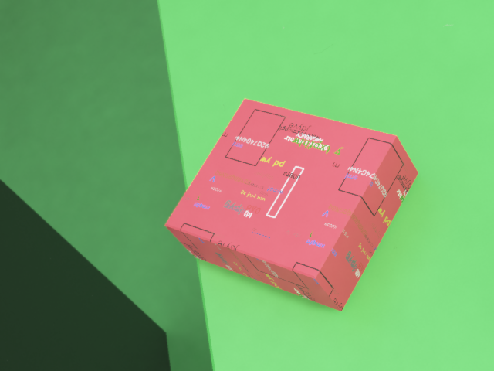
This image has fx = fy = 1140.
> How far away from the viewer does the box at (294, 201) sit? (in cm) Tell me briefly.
In camera coordinates, the box at (294, 201) has a depth of 53.4 cm.
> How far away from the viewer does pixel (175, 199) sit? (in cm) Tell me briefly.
In camera coordinates, pixel (175, 199) has a depth of 163.7 cm.
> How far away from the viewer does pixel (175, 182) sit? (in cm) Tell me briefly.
In camera coordinates, pixel (175, 182) has a depth of 165.5 cm.
